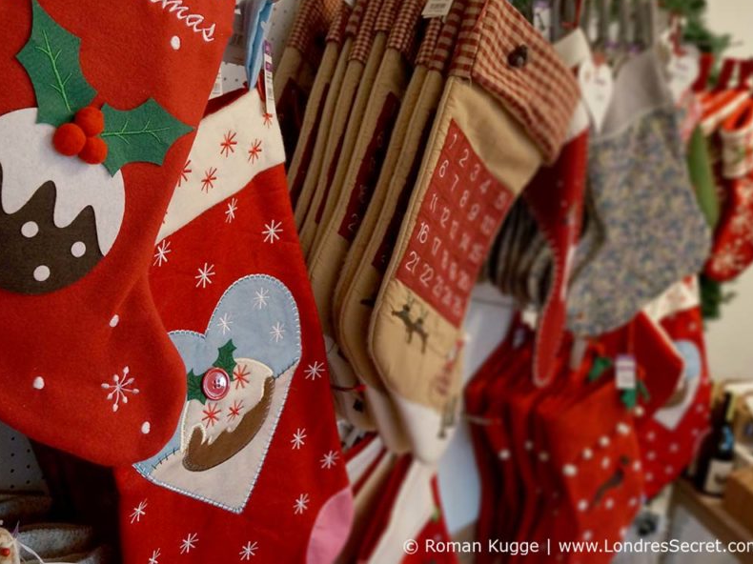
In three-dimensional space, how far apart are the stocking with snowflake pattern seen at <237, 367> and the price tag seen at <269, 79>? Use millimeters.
around 219 millimeters
